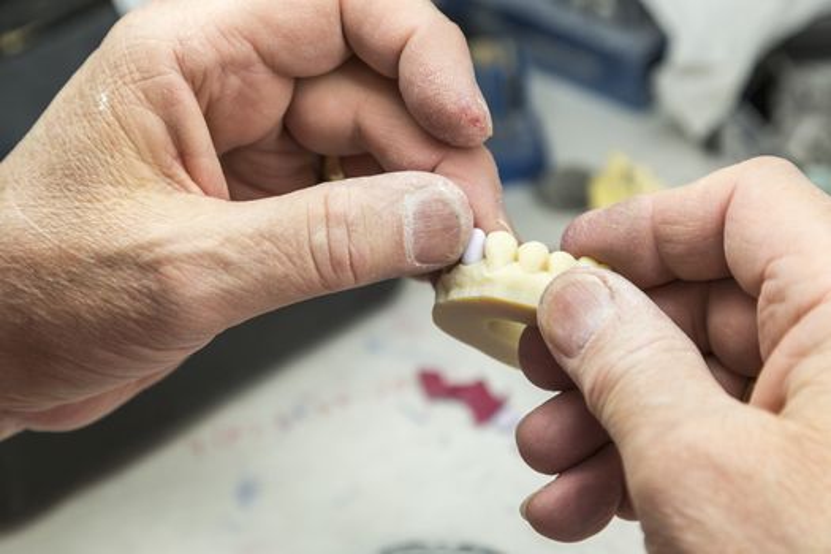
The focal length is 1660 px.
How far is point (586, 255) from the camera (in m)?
0.40
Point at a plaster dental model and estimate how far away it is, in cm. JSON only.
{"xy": [497, 292], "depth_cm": 37.5}
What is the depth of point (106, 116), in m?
0.39
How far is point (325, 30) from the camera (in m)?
0.41
